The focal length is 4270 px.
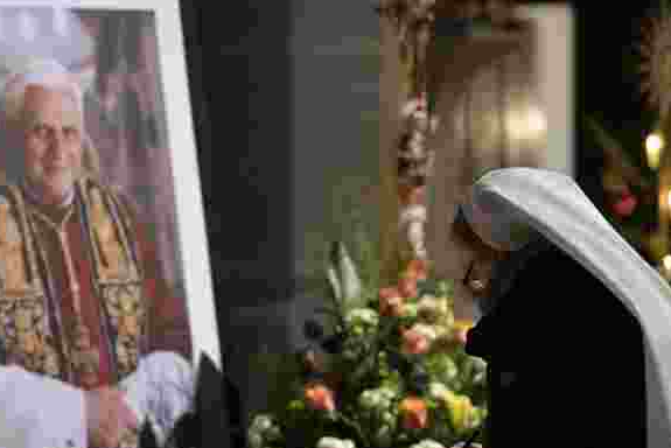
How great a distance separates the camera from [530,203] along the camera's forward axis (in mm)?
6318

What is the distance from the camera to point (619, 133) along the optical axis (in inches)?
667

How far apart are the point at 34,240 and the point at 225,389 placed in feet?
1.86

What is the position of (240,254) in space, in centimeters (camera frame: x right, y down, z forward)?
(-23, 8, 1040)

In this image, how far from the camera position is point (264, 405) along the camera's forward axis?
10.4 meters

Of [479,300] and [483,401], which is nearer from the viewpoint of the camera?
[479,300]

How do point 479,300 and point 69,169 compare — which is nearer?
point 479,300

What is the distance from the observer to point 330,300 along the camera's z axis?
9.20 m

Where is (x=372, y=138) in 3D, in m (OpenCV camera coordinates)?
(0.09, -0.21, 10.22)

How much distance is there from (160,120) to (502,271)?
266 cm

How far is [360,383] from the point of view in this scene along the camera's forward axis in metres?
8.82

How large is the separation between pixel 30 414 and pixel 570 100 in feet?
26.6

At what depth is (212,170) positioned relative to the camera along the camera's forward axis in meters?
10.5

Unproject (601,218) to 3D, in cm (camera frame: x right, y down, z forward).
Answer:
(40, -1, 637)

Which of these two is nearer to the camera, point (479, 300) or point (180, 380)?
point (479, 300)

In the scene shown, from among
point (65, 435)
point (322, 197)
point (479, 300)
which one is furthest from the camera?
point (322, 197)

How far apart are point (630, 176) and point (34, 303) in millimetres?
4927

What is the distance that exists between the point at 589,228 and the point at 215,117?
4336 millimetres

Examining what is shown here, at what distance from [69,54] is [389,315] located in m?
0.86

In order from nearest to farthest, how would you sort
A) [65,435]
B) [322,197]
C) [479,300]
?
1. [479,300]
2. [65,435]
3. [322,197]

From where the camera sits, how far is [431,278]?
31.7 ft

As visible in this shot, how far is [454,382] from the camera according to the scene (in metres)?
8.91

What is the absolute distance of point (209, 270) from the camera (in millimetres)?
9015
